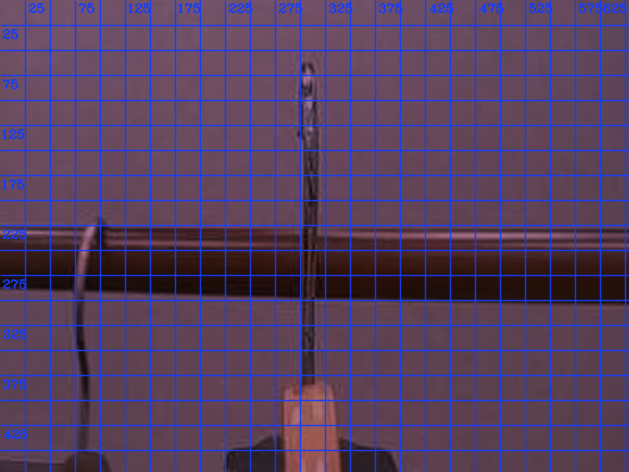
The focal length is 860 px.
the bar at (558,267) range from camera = 0.27 m
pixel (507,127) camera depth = 2.03 m
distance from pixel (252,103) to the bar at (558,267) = 1.78 m
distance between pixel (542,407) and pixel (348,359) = 0.46 m
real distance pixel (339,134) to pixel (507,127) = 0.39 m
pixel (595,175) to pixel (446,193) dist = 0.35 m
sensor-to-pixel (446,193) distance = 2.00 m
